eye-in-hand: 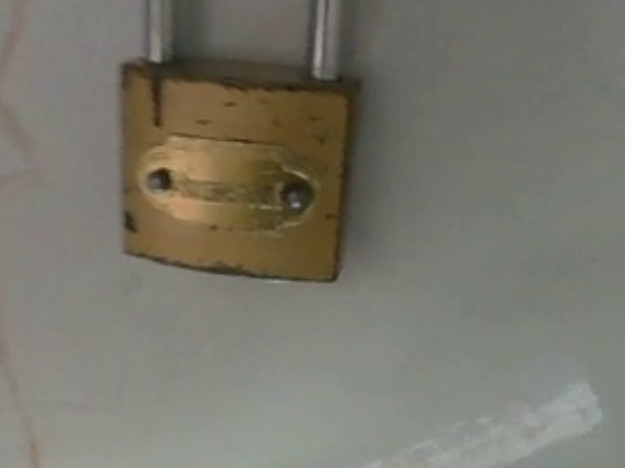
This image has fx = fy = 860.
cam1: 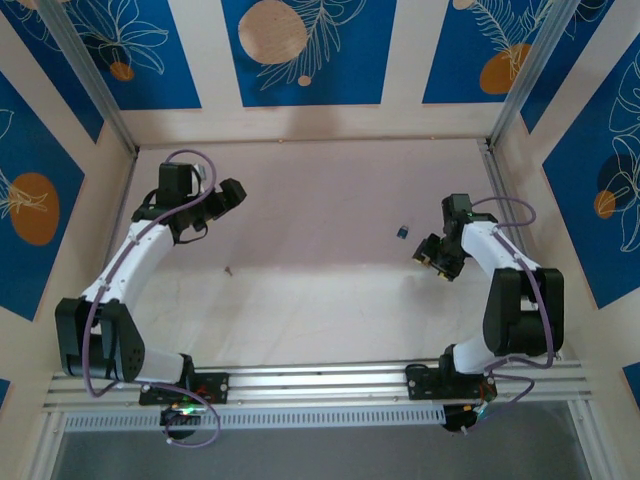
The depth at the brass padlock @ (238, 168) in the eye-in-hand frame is 10.6cm.
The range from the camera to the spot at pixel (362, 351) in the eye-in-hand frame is 12.6cm.
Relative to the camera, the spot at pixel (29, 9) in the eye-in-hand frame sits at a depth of 11.7cm.
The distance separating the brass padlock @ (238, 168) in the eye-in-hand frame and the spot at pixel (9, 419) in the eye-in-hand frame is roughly 6.8cm.
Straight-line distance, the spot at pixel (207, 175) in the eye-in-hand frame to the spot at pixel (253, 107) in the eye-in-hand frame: 1.1cm.
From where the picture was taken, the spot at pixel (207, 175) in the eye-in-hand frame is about 10.7cm away.
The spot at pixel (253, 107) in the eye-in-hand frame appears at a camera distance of 10.4cm.
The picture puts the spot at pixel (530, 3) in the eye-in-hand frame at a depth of 10.6cm.
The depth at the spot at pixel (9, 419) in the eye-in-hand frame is 14.2cm.
